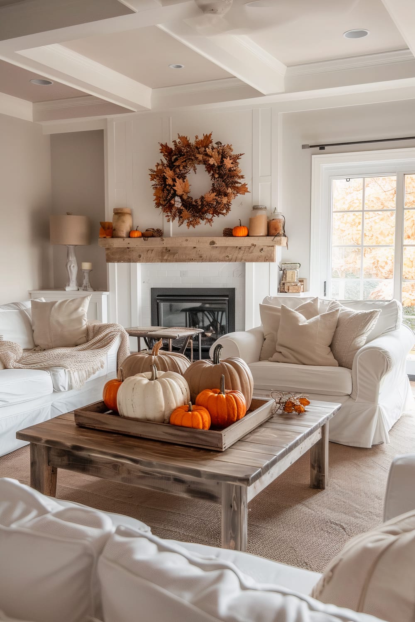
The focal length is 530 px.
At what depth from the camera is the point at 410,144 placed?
16.1ft

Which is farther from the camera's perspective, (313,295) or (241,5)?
(313,295)

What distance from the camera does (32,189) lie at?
6.45m

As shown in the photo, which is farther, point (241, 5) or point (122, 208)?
point (122, 208)

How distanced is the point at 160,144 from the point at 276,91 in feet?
4.14

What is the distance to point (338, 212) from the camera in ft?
17.8

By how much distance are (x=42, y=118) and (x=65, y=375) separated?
4006mm

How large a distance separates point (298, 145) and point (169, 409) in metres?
4.07

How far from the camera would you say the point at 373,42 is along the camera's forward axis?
4352mm

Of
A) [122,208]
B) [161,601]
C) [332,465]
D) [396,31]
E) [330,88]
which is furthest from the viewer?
[122,208]

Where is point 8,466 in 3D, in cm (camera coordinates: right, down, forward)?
(-110, 86, 293)

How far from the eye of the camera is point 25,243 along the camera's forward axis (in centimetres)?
636

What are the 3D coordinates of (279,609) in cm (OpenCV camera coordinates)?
(6, 27, 48)

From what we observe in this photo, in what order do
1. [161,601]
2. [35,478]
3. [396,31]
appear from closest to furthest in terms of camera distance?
[161,601] < [35,478] < [396,31]

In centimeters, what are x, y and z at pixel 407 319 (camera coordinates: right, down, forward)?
(196, 8, 517)

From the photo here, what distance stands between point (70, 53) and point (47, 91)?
1.35m

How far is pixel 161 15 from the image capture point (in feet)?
10.6

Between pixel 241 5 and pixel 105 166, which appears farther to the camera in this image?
pixel 105 166

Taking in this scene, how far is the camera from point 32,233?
21.2 ft

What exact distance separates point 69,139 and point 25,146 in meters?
0.57

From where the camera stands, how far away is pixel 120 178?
19.6 ft

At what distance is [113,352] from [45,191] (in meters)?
3.46

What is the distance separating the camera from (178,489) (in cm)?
182
